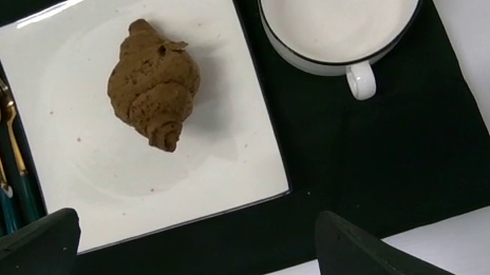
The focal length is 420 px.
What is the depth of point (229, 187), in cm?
33.0
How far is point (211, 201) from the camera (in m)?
0.334
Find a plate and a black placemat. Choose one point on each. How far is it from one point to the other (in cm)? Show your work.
Plate: at (130, 190), depth ≈ 35.4 cm
Black placemat: at (402, 159), depth ≈ 30.8 cm
Offset across the image ≈ 21.3 cm
Depth offset = 35.4 - 30.8 = 4.6 cm
Straight-line distance = √(offset across the image² + depth offset²) = √(21.3² + 4.6²) = 21.8 cm
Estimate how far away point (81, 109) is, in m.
0.361
